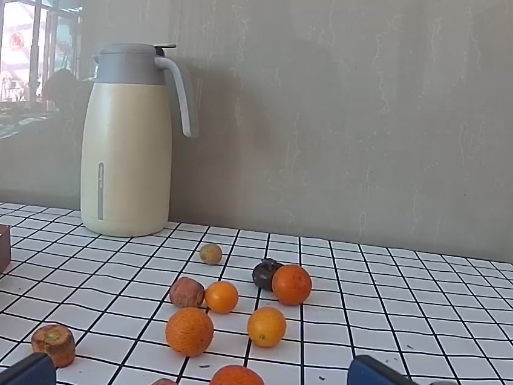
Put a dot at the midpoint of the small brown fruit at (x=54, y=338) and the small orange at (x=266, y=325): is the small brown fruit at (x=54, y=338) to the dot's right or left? Left.
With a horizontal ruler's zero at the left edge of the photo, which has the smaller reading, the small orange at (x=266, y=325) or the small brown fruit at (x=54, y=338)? The small brown fruit.
